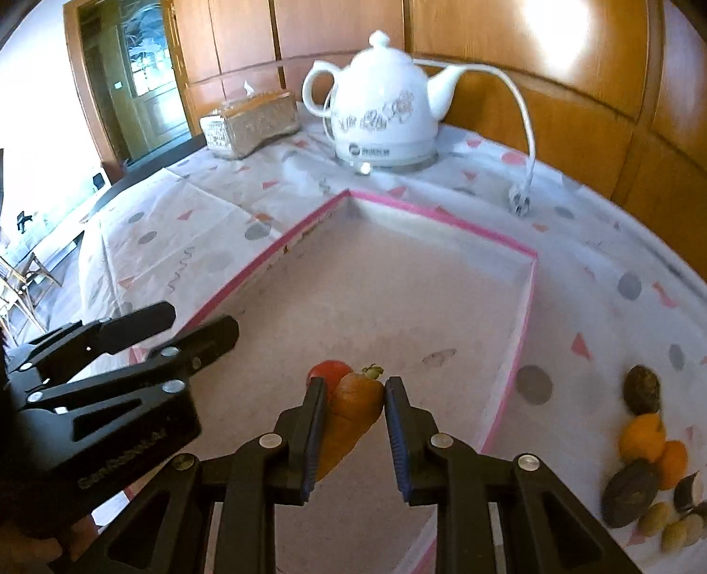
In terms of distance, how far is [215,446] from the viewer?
143mm

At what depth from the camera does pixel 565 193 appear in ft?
1.011

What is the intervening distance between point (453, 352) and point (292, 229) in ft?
0.515

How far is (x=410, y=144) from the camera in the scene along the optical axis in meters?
0.339

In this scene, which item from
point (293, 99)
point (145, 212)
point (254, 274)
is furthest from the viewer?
point (293, 99)

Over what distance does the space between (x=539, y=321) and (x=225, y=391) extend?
0.233 m

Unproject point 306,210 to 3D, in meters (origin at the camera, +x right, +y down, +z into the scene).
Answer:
(-0.051, -0.084, 0.310)

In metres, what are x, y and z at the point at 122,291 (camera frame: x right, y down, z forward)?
(-0.259, -0.001, 0.251)

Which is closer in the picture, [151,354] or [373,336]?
[151,354]

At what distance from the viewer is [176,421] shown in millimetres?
69

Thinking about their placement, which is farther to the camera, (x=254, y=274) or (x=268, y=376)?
(x=254, y=274)

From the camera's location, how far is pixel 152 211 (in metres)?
0.379

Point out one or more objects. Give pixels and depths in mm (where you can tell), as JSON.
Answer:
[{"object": "dark oval avocado", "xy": [631, 490]}, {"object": "tapered orange carrot", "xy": [349, 417], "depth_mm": 105}, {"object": "pink-rimmed tray", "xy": [527, 280]}]

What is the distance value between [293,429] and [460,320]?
0.490 feet

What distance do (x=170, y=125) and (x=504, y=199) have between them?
4.252 m

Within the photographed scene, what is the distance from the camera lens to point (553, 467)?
120mm

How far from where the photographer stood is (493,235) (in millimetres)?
220

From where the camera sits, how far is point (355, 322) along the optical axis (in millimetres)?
201
